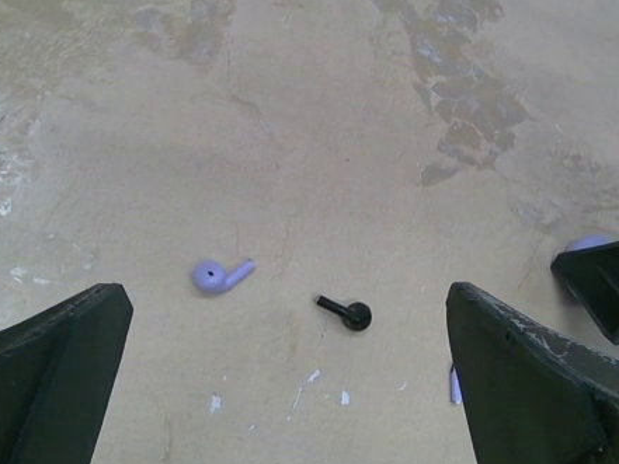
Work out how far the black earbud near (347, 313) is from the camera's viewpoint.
11.8in
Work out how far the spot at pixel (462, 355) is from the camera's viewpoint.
5.3in
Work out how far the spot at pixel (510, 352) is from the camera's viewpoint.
4.1in
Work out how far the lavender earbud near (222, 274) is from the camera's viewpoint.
10.9in
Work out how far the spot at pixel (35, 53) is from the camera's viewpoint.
10.6in
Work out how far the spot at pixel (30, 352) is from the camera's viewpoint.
3.9in
